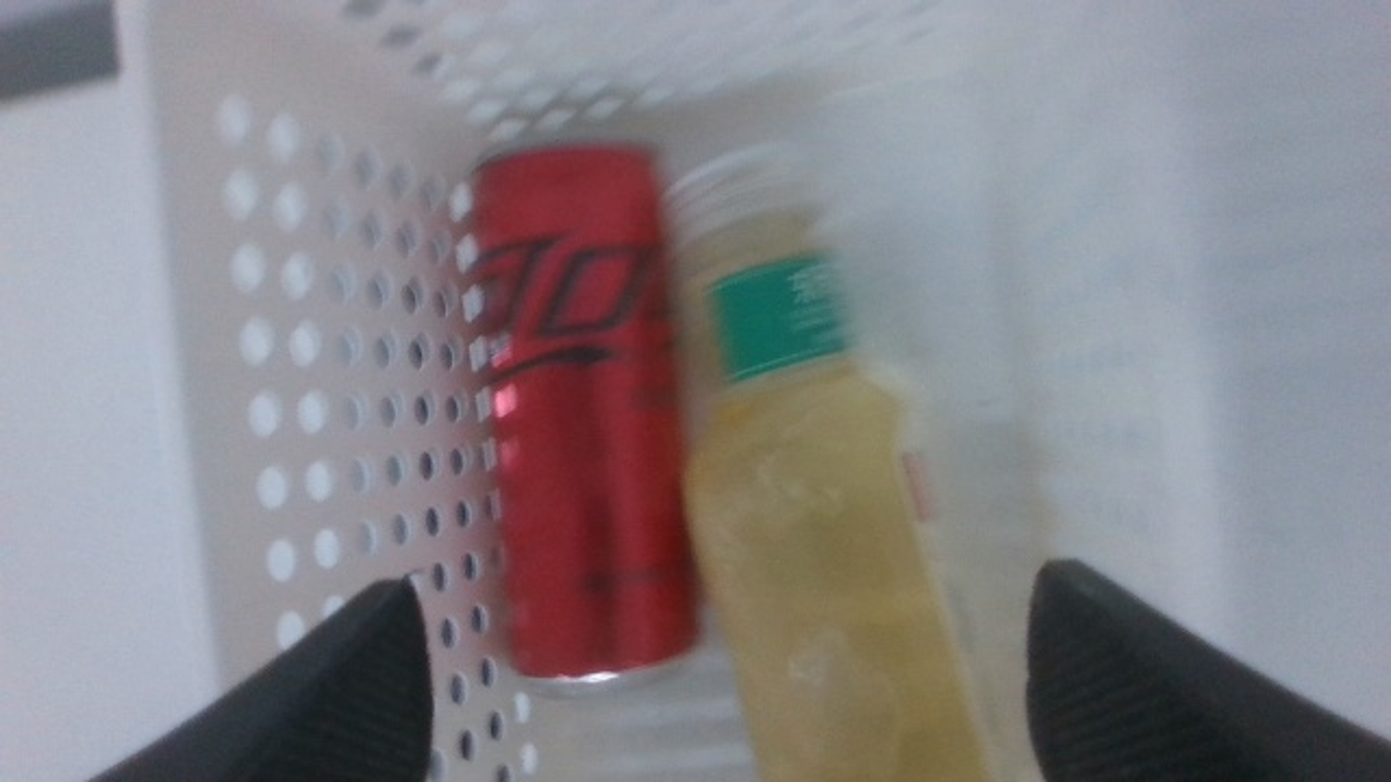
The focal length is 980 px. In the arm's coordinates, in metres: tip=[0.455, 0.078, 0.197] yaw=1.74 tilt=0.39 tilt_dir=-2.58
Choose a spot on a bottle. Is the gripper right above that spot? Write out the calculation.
Bottle: at (798, 518)
Spot straight below the gripper: (792, 518)
Error right in the image ≈ 0.001 m
Error up in the image ≈ 0.001 m
Image right, in the arm's axes = (cos(yaw), sin(yaw)) = (cos(1.74), sin(1.74)) = (-0.168, 0.986)
Image up, in the arm's axes = (-sin(yaw), cos(yaw)) = (-0.986, -0.168)
Move = error right · image right + error up · image up = 0.001 · (-0.168, 0.986) + 0.001 · (-0.986, -0.168) = (-0.001, 0.001) m
New position = tip + move = (0.455, 0.078) + (-0.001, 0.001) = (0.454, 0.079) m
Distance to move = √((-0.001)² + 0.001²) = 0.001 m
Lined up (within 0.02 m)? 0.001 < 0.02, so yes
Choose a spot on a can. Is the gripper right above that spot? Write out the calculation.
Can: at (568, 272)
Spot straight below the gripper: (792, 518)
Error right in the image ≈ -0.059 m
Error up in the image ≈ 0.063 m
Image right, in the arm's axes = (cos(yaw), sin(yaw)) = (cos(1.74), sin(1.74)) = (-0.168, 0.986)
Image up, in the arm's axes = (-sin(yaw), cos(yaw)) = (-0.986, -0.168)
Move = error right · image right + error up · image up = -0.059 · (-0.168, 0.986) + 0.063 · (-0.986, -0.168) = (-0.052, -0.069) m
New position = tip + move = (0.455, 0.078) + (-0.052, -0.069) = (0.403, 0.009) m
Distance to move = √((-0.052)² + (-0.069)²) = 0.086 m
Lined up (within 0.02 m)? 0.086 ≥ 0.02, so no
